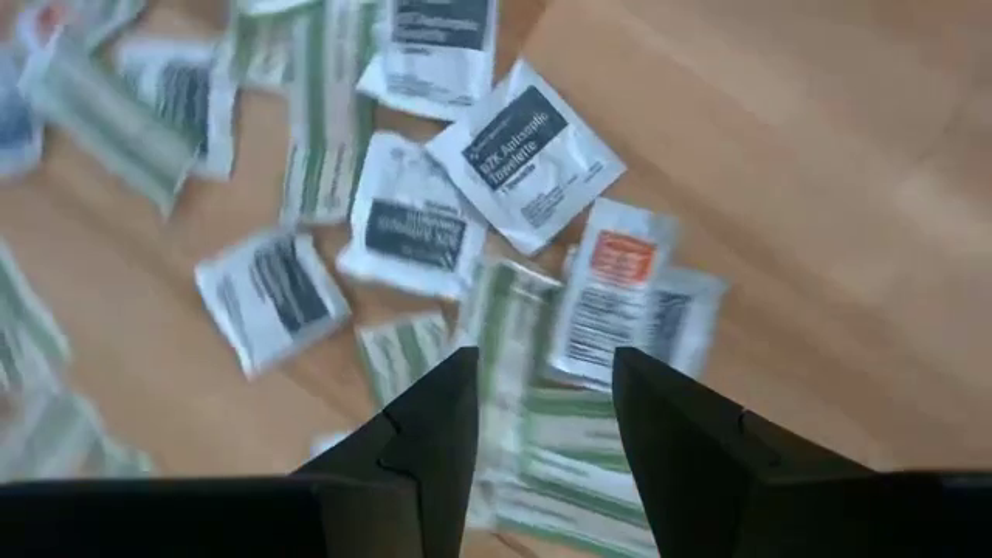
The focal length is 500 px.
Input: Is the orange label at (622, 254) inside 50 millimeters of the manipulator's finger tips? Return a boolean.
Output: False
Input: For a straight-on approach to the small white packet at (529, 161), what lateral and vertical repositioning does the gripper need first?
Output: 2 millimeters to the left, then 31 millimeters up
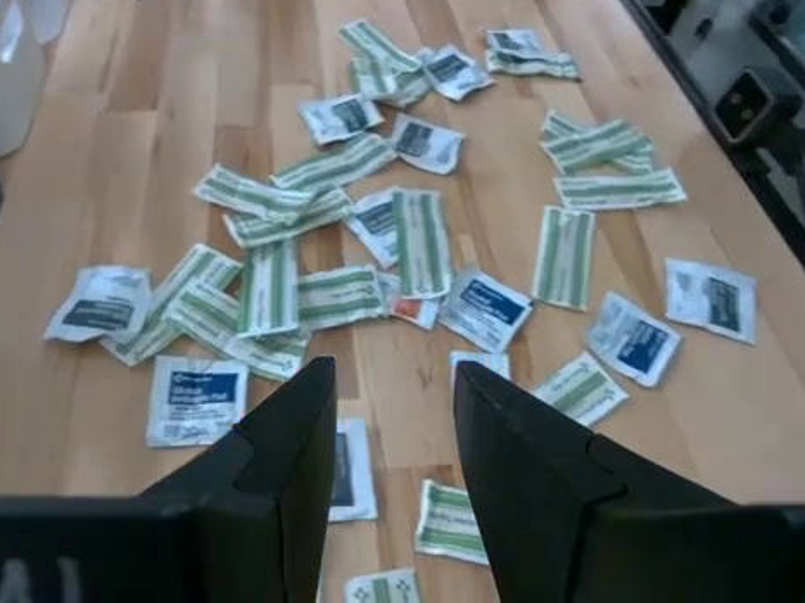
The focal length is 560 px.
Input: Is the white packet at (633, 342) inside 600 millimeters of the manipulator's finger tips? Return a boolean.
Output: True
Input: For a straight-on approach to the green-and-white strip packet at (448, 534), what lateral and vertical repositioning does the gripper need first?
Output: 34 millimeters to the right, then 143 millimeters down
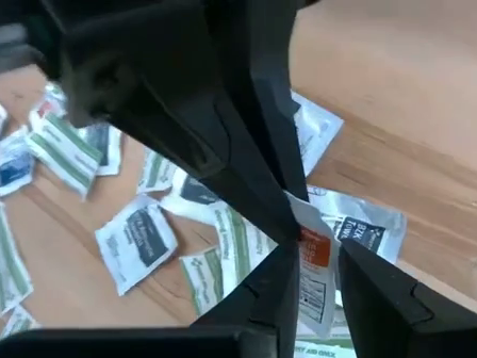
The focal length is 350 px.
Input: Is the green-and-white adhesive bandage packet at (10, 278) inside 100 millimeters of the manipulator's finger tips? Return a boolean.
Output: False
